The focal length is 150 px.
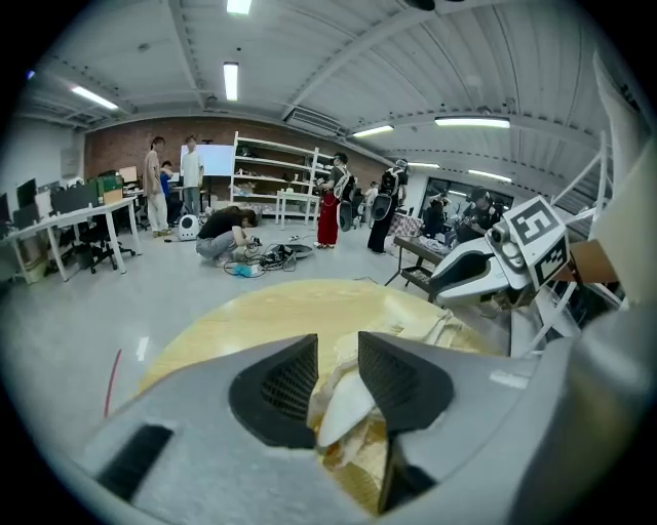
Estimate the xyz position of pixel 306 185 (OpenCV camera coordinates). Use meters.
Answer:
(-0.763, -2.020, 3.970)

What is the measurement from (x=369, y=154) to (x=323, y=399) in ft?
19.954

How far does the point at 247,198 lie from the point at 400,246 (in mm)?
3899

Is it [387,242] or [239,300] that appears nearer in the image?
[239,300]

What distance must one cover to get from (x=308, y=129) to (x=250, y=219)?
3798 mm

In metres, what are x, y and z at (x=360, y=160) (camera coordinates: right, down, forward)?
(0.938, -3.468, 4.880)

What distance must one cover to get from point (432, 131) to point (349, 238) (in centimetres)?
332.5

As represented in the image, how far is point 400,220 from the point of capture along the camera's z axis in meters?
2.672

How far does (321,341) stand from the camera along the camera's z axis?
0.726 feet

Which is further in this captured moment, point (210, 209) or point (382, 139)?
point (382, 139)

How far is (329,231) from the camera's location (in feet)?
8.459

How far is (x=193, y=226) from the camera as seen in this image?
1944 millimetres

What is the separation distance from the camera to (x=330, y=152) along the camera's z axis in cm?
426.1

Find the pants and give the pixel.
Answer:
(343, 409)

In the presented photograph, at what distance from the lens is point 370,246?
9.938 ft

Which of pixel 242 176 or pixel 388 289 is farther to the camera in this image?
pixel 242 176

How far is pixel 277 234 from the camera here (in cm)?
286.7

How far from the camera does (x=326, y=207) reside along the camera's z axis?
244.2cm
